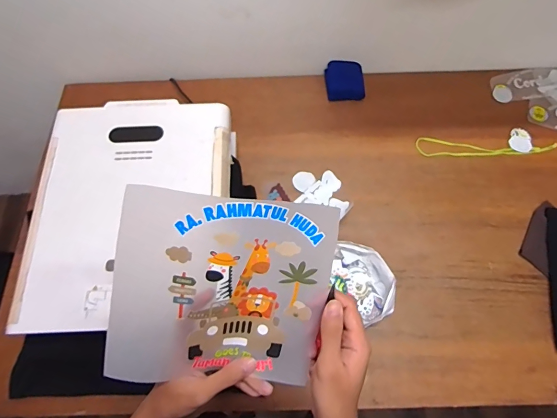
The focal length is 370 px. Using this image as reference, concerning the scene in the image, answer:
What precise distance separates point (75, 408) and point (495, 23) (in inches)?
54.68

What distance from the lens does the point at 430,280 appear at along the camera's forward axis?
2.853 ft

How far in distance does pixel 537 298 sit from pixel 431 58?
0.709 m

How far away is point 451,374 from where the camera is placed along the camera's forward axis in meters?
0.793

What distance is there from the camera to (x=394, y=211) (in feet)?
3.097

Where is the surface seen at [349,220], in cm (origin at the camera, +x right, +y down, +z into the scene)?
(18.2, 2.9, 94.3)

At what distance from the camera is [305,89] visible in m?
1.108

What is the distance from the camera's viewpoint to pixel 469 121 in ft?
3.442

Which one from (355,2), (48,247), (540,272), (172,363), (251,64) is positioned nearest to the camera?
(172,363)

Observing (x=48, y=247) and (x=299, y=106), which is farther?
(x=299, y=106)

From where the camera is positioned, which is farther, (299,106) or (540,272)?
(299,106)

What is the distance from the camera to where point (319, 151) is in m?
1.023

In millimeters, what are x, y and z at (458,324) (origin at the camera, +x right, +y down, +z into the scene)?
(399, 256, 816)

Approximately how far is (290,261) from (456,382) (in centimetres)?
65.6

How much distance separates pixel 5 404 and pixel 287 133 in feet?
2.951

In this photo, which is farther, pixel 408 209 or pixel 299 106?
pixel 299 106

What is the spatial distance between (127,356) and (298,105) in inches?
34.63

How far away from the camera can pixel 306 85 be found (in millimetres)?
1117

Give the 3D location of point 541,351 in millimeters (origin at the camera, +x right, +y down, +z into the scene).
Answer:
(578, 312, 806)

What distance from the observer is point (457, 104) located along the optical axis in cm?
107.2

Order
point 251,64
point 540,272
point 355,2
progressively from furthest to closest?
point 251,64, point 355,2, point 540,272

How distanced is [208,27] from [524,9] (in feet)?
2.807

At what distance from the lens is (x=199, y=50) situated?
108.7 cm
